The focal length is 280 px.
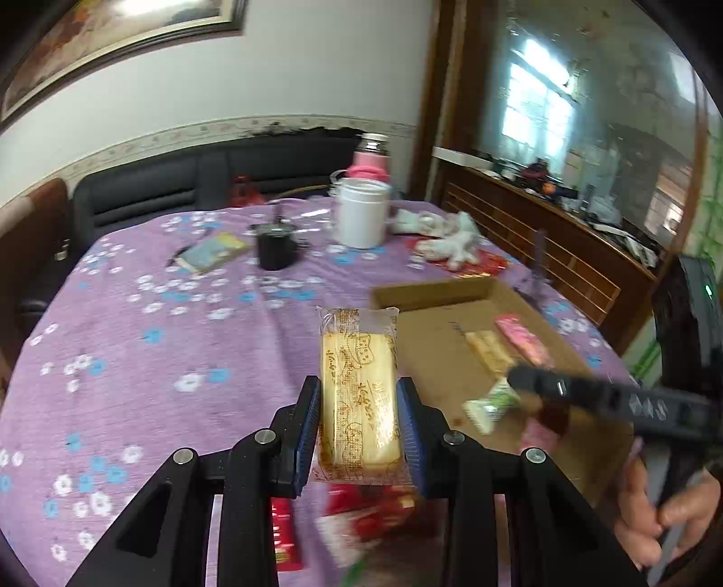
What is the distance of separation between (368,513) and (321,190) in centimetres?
142.6

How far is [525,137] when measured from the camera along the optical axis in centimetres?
96.6

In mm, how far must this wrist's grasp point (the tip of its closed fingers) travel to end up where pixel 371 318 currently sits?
34

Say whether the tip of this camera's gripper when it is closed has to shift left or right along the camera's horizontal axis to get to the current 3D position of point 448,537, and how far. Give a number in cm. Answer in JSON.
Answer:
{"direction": "right", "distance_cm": 2.1}

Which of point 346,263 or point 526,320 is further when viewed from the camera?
point 346,263

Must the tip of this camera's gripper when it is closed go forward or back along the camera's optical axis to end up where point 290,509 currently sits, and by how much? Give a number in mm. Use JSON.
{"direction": "forward", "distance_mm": 21}

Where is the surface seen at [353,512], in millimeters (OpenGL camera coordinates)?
(-2, -133, -149)

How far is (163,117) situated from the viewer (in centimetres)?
95.2

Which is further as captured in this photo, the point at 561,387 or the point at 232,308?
the point at 232,308

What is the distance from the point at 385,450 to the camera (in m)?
0.10

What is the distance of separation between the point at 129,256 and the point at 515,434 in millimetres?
640

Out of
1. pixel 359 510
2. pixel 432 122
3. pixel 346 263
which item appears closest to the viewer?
pixel 359 510

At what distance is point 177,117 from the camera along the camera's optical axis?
3.268 ft

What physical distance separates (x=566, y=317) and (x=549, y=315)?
0.03 m

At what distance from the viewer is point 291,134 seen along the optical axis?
4.167 feet

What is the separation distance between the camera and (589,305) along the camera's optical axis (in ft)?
2.39

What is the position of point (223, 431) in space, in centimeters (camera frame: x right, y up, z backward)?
(-11.0, -9.9, -19.5)

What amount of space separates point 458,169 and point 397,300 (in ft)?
3.97

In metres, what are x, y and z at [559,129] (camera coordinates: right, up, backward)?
(0.889, 0.803, -0.773)

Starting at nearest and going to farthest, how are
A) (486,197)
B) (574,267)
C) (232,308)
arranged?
(232,308) < (574,267) < (486,197)

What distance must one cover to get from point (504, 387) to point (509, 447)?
0.06 meters

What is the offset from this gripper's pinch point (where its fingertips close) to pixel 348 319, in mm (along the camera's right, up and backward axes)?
(-4, 31, -8)

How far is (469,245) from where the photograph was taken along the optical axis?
46.3 cm

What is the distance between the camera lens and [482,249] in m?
0.50

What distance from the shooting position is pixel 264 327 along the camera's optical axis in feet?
0.95

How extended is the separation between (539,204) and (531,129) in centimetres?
51.9

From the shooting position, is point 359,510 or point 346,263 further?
point 346,263
